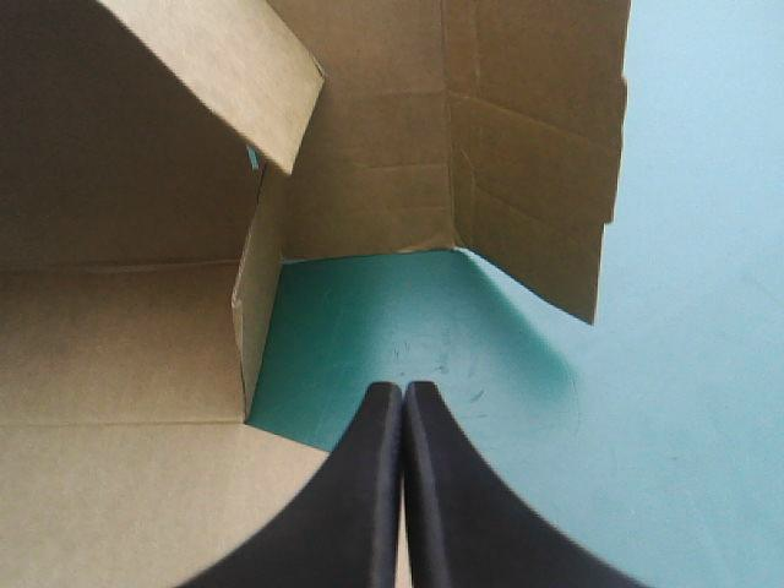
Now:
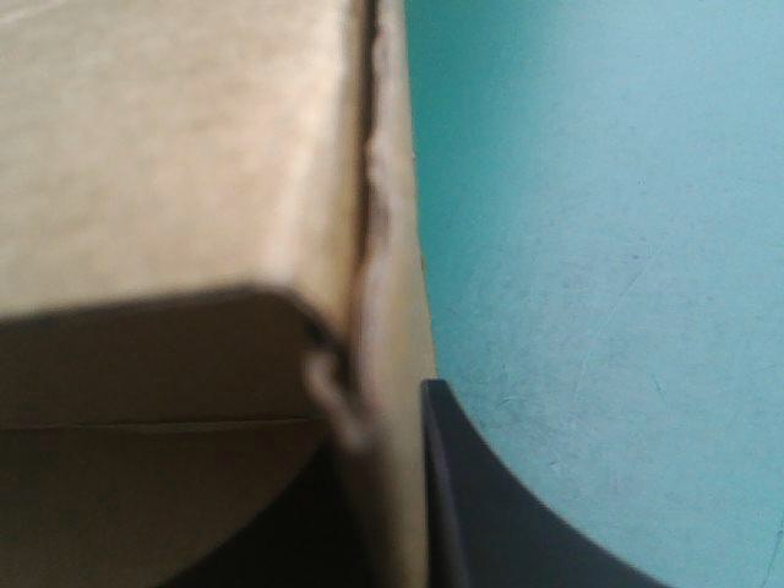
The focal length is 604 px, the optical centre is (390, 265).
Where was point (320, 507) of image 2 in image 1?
on the gripper
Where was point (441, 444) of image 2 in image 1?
on the gripper
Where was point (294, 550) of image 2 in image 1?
on the gripper
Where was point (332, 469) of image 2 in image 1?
on the gripper
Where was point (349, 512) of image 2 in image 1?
on the gripper
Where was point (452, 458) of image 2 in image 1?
on the gripper
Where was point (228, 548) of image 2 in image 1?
on the gripper
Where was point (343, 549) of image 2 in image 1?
on the gripper
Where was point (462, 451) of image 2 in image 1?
on the gripper
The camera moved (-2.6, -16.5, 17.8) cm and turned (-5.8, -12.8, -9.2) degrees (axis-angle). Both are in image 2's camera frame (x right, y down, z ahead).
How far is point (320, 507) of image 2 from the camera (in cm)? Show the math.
In image 1: it moves with the camera, so can't triangulate
Depth: about 7.6 cm
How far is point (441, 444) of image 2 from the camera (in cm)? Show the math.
In image 1: it moves with the camera, so can't triangulate
Depth: about 9.2 cm
